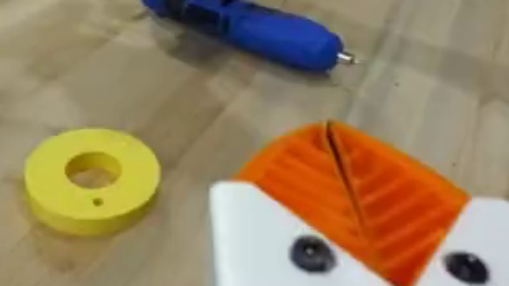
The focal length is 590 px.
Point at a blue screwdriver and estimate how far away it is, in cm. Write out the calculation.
Pixel: (286, 37)
Edge pixels: (241, 48), (256, 3)
Size in the image = √((256 − 241)² + (48 − 3)²) = 47 px
Real size ≈ 4.4 cm
Depth = focal length × real size ÷ size in the image = 590 × 4.4 ÷ 47 = 55.2 cm
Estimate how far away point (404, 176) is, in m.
0.137
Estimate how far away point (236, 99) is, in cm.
50.0
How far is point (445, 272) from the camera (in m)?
0.108
